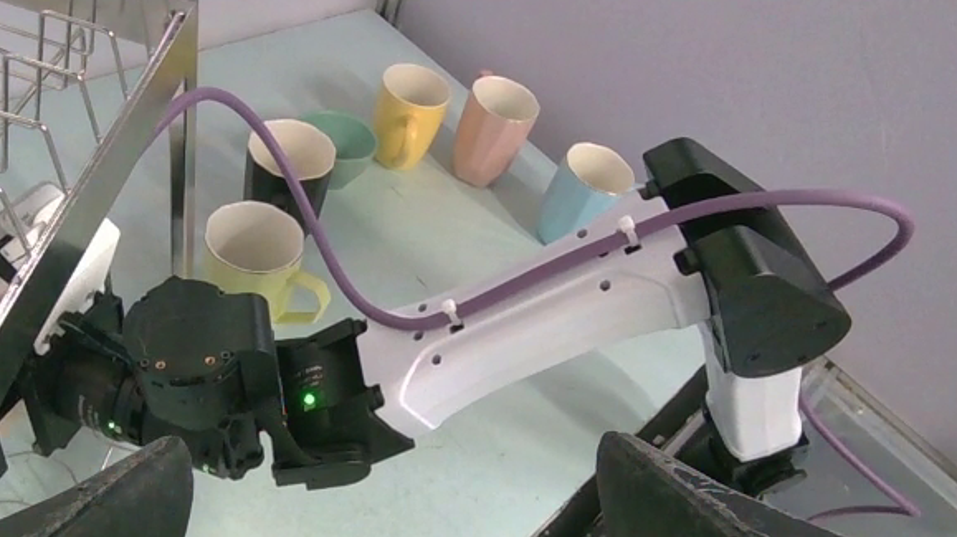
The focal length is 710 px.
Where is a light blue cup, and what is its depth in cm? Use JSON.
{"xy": [595, 177], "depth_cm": 80.5}
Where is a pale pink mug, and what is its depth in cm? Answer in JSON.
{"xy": [498, 114], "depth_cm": 85.0}
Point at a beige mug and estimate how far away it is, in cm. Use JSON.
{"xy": [255, 238], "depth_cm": 62.6}
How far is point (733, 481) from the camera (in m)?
0.618
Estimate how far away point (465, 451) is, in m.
0.665
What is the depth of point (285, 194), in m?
0.657
